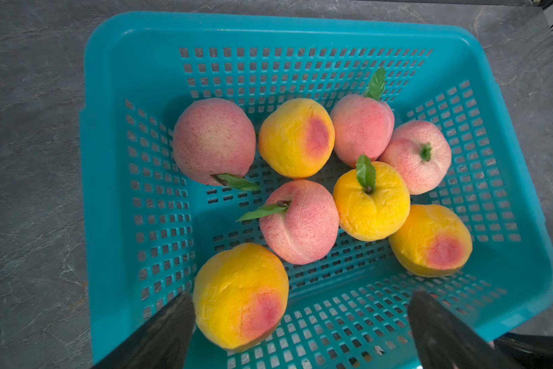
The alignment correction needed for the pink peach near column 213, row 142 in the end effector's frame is 6.8 centimetres left and 2.8 centimetres up.
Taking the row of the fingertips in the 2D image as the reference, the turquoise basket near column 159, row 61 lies above it.
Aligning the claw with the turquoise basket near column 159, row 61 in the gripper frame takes 10.6 centimetres left and 8.1 centimetres up.
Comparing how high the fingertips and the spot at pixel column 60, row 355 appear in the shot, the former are higher.
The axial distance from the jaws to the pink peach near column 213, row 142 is 10.5 centimetres.
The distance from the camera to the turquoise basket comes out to 17.0 centimetres.
